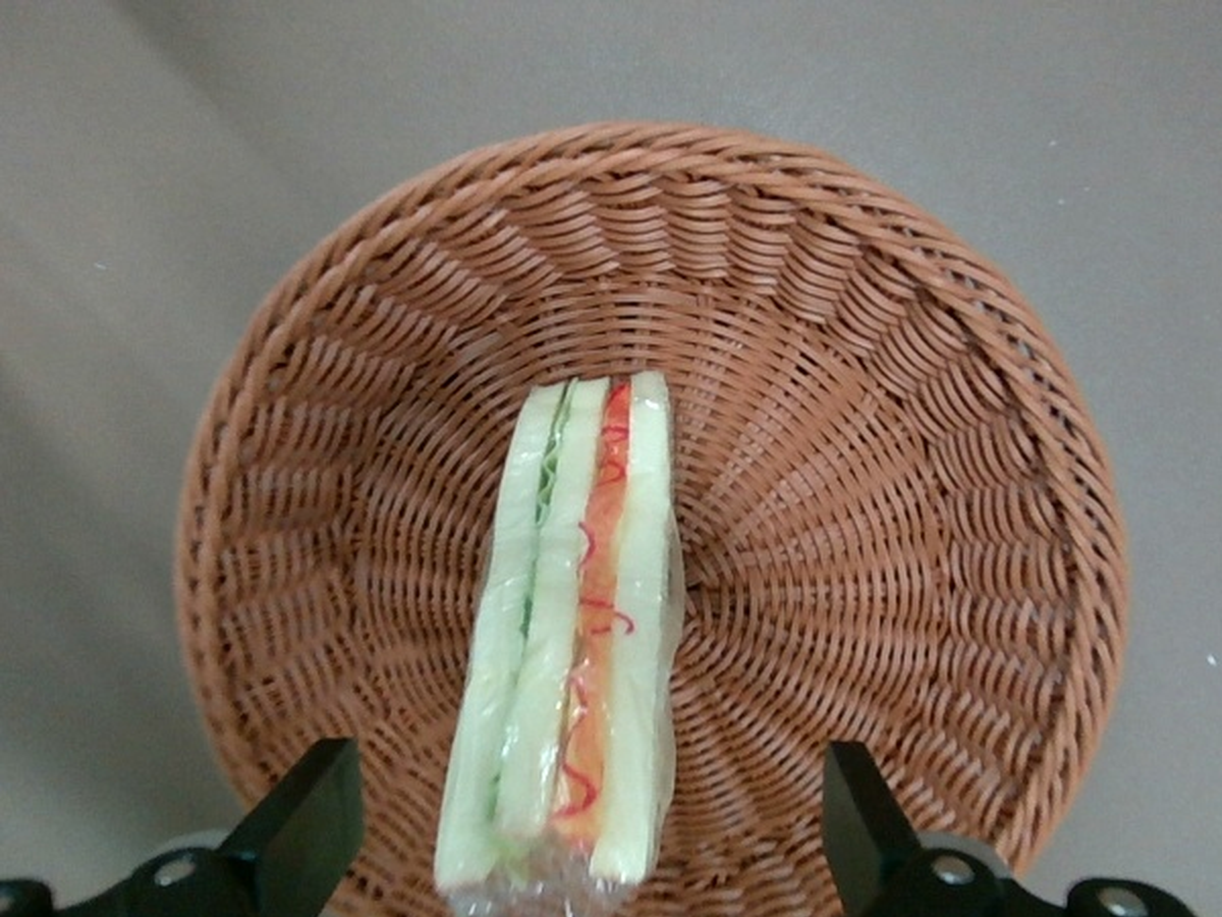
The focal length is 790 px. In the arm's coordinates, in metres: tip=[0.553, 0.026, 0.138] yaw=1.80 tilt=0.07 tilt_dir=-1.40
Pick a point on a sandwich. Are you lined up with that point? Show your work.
Sandwich: at (577, 653)
Spot straight below the gripper: (616, 687)
Error right in the image ≈ -0.011 m
Error up in the image ≈ 0.007 m
Image right, in the arm's axes = (cos(yaw), sin(yaw)) = (cos(1.80), sin(1.80)) = (-0.227, 0.974)
Image up, in the arm's axes = (-sin(yaw), cos(yaw)) = (-0.974, -0.227)
Move = error right × image right + error up × image up = -0.011 × (-0.227, 0.974) + 0.007 × (-0.974, -0.227) = (-0.004, -0.012) m
New position = tip + move = (0.553, 0.026) + (-0.004, -0.012) = (0.549, 0.014) m
Distance to move = √((-0.004)² + (-0.012)²) = 0.013 m
Lined up (within 0.02 m)? 0.013 < 0.02, so yes
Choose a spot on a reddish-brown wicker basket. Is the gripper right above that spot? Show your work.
Reddish-brown wicker basket: at (876, 530)
Spot straight below the gripper: (616, 687)
Error right in the image ≈ 0.081 m
Error up in the image ≈ 0.023 m
Image right, in the arm's axes = (cos(yaw), sin(yaw)) = (cos(1.80), sin(1.80)) = (-0.227, 0.974)
Image up, in the arm's axes = (-sin(yaw), cos(yaw)) = (-0.974, -0.227)
Move = error right × image right + error up × image up = 0.081 × (-0.227, 0.974) + 0.023 × (-0.974, -0.227) = (-0.041, 0.074) m
New position = tip + move = (0.553, 0.026) + (-0.041, 0.074) = (0.512, 0.100) m
Distance to move = √((-0.041)² + 0.074²) = 0.085 m
Lined up (within 0.02 m)? 0.085 ≥ 0.02, so no
